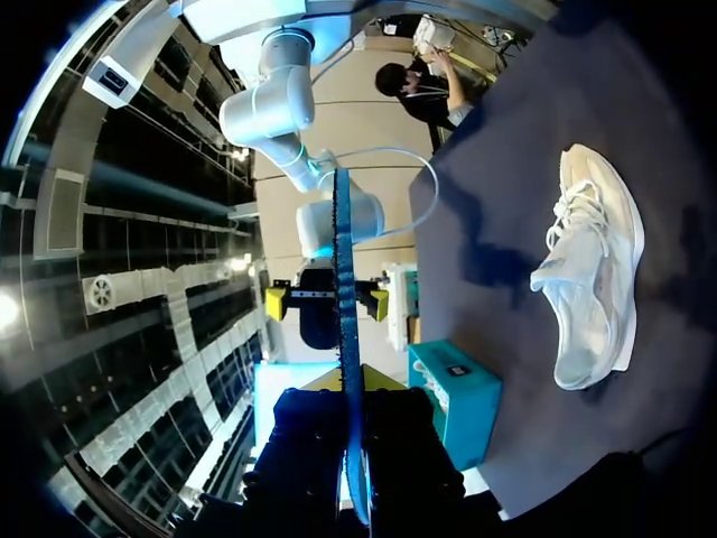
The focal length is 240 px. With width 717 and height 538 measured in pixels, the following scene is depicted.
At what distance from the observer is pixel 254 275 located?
6.953 metres

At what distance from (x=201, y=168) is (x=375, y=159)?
517.1 cm

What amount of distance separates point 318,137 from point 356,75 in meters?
0.893

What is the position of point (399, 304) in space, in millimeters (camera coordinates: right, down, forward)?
(368, 254, 1994)

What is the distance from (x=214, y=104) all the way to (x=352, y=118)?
5700mm

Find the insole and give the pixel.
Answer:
(343, 326)

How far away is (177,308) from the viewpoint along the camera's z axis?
3966 mm

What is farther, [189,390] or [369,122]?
[189,390]

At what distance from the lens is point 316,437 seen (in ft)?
0.215

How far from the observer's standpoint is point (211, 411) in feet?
13.968

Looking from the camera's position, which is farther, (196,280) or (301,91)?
(196,280)

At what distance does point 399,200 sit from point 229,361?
5936 mm

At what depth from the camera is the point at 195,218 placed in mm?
4885

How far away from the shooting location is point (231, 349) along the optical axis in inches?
222.87

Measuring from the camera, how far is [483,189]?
46.9cm

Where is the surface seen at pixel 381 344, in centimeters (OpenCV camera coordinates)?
(29.2, 81.3, 265.9)

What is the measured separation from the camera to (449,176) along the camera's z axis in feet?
2.058

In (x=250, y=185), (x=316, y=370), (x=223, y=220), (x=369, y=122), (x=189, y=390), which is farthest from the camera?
(x=250, y=185)

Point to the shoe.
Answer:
(594,269)
